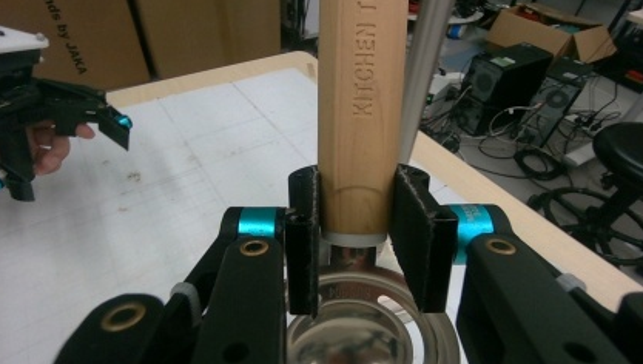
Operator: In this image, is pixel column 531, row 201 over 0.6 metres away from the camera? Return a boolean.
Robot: true
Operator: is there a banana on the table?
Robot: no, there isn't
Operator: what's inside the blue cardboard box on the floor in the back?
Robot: the cardboard box back there is brown, not blue, and i can't make out what's in it.
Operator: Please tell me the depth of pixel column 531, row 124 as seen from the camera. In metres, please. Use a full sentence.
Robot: The camera is separated from pixel column 531, row 124 by 1.517 metres.
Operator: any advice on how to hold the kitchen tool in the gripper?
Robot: keep a firm, centered grip on its handle so it doesn't twist or slip.
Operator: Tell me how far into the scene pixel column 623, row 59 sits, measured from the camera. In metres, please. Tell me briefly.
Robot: The scene depth at pixel column 623, row 59 is 2.136 metres.
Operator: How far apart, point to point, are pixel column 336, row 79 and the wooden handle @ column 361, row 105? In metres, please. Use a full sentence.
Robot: The distance of pixel column 336, row 79 from the wooden handle @ column 361, row 105 is about 0.009 metres.
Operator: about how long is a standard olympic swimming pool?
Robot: an olympic swimming pool is 50 meters long.
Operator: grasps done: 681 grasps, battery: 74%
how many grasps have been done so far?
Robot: 681 grasps
